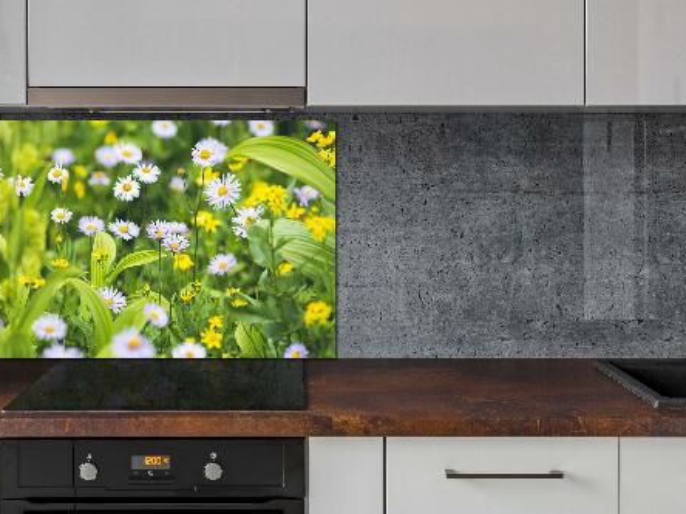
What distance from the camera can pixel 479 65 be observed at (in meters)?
2.16

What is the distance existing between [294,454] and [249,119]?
0.90m

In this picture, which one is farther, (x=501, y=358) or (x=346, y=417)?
(x=501, y=358)

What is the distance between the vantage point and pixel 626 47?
2172 millimetres

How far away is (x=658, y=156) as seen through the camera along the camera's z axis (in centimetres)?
255

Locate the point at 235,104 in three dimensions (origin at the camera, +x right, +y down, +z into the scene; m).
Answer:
(-0.20, -0.29, 2.15)

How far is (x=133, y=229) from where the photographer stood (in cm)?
252

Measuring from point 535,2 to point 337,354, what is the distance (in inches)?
34.9

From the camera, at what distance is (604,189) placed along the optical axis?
8.38 ft

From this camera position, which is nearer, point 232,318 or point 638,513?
point 638,513

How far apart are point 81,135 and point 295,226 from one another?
52cm

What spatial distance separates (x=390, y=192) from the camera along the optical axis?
8.34ft

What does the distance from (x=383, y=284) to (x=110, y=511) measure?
903mm

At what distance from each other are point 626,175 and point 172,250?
3.37 feet

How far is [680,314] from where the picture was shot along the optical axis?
2566mm

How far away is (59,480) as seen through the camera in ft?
6.11

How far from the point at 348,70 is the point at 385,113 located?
37 centimetres

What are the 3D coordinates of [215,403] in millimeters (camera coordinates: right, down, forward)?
(-220, 253, 1958)

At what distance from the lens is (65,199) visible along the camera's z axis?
2509mm

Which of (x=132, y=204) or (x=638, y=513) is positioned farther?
(x=132, y=204)

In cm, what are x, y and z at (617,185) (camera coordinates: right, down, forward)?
(61, -16, 255)
